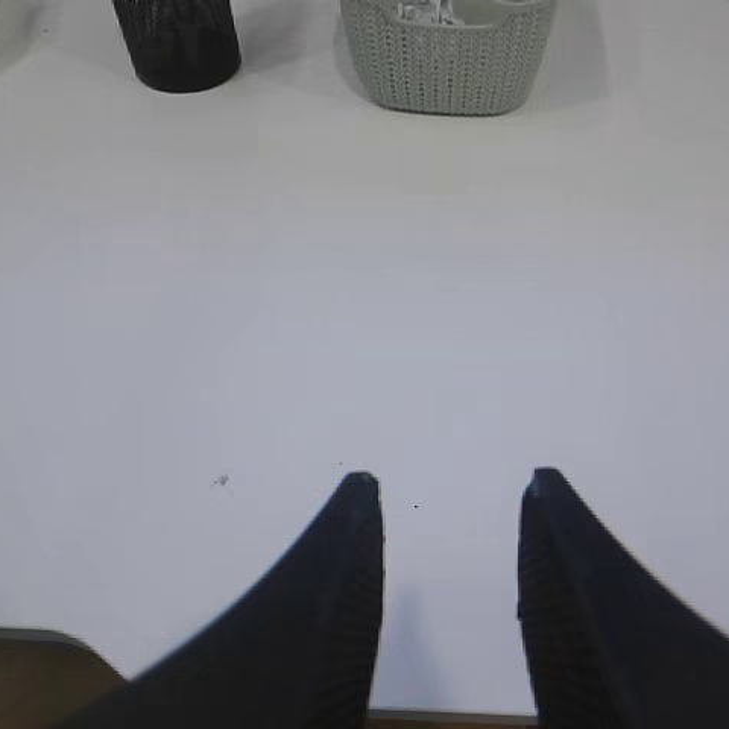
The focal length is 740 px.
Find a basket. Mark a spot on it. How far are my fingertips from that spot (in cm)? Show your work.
Where the fingertips would meet: pixel (448, 491), depth ≈ 12.1 cm
Basket: pixel (474, 69), depth ≈ 50.8 cm
Ahead = object depth − fingertip depth = 50.8 − 12.1 = 38.7 cm
Right of the fingertips ≈ 1.4 cm
Down from the fingertips ≈ -20.6 cm
Total distance = √(ahead² + right² + down²) = √(38.7² + 1.4² + (-20.6)²) = 43.9 cm
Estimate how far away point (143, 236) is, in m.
0.461
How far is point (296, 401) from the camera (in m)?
0.389
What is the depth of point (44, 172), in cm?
49.5
